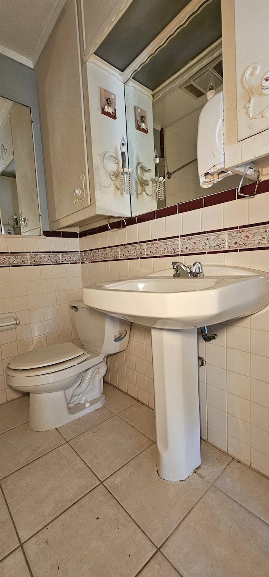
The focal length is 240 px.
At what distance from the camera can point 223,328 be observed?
39.9 inches

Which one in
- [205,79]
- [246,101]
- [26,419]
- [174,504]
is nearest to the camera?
[246,101]

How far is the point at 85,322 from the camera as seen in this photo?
1471 millimetres

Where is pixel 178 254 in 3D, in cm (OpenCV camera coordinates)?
(21, -16, 115)

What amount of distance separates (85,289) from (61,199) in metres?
0.90

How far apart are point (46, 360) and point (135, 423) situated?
591 millimetres

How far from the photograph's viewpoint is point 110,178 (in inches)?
50.5

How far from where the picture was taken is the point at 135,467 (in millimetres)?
1029

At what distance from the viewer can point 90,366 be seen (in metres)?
1.40

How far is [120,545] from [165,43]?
6.54ft

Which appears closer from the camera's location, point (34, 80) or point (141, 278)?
point (141, 278)

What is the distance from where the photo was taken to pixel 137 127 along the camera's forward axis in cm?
136

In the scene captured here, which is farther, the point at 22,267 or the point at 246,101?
the point at 22,267

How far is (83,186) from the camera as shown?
1.30m

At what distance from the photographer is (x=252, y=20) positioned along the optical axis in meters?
0.64

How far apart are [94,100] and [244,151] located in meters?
0.90

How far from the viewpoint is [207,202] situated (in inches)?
39.6

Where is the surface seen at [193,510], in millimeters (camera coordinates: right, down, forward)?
(205, 776, 840)

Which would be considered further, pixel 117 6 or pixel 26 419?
pixel 26 419

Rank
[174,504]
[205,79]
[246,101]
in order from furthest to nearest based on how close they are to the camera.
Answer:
[205,79], [174,504], [246,101]

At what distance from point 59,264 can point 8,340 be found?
0.62m

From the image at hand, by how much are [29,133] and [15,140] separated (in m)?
0.11

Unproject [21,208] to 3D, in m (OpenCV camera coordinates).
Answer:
(-0.75, -0.53, 1.60)
